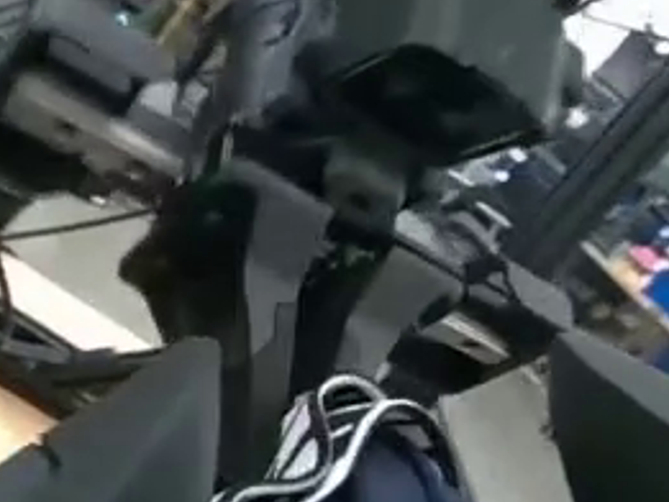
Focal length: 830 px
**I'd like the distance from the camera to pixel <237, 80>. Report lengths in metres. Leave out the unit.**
0.243

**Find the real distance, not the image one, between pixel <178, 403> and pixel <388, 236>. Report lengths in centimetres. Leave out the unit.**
14.7

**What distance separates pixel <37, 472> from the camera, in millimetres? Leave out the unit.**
69

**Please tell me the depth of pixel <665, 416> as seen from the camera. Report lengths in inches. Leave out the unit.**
3.2

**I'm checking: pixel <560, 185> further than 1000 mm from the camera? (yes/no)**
No.

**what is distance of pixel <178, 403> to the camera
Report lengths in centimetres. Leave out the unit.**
8.4

